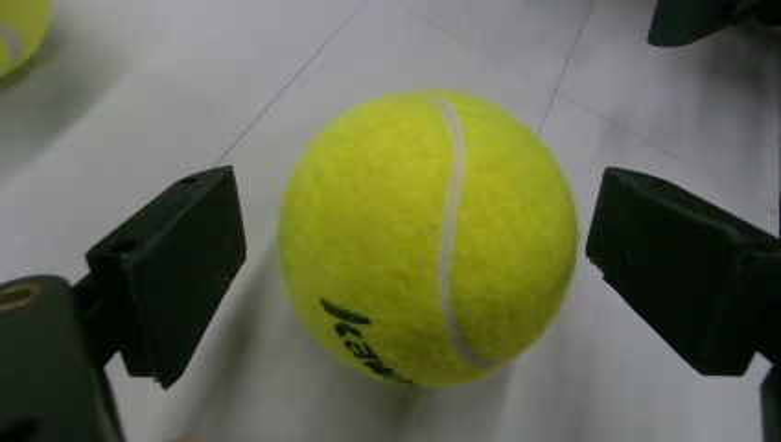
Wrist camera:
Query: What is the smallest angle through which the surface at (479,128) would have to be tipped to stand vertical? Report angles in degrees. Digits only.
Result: 75
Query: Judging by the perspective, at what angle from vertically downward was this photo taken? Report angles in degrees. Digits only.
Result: 27
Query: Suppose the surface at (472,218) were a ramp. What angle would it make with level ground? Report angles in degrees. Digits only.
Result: 19
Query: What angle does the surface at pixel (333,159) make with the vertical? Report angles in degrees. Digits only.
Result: 47
